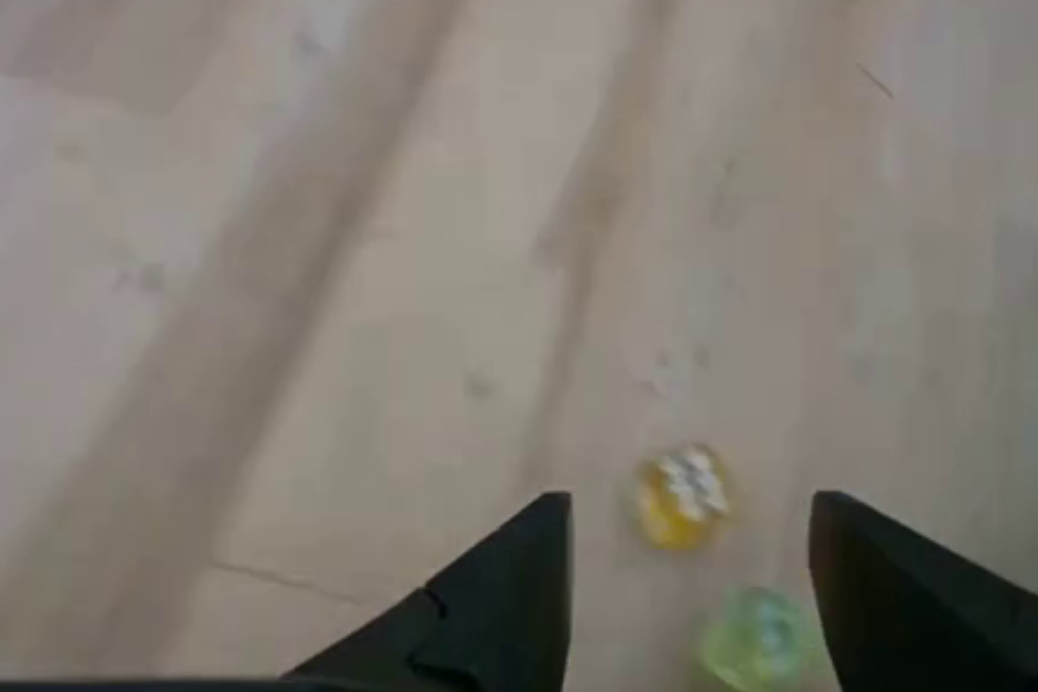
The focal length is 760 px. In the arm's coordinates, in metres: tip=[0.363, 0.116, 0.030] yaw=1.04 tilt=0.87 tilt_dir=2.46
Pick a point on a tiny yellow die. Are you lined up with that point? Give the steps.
Tiny yellow die: pixel (683, 496)
Spot straight below the gripper: (644, 574)
Error right in the picture: about 0.008 m
Error up in the picture: about 0.015 m
Picture right, in the arm's axes = (cos(yaw), sin(yaw)) = (cos(1.04), sin(1.04)) = (0.506, 0.862)
Picture up, in the arm's axes = (-sin(yaw), cos(yaw)) = (-0.862, 0.506)
Move = error right * picture right + error up * picture up = 0.008 * (0.506, 0.862) + 0.015 * (-0.862, 0.506) = (-0.009, 0.014) m
New position = tip + move = (0.363, 0.116) + (-0.009, 0.014) = (0.354, 0.130) m
Distance to move = sqrt((-0.009)^2 + 0.014^2) = 0.017 m
Lined up (within 0.02 m)? 0.017 < 0.02, so yes
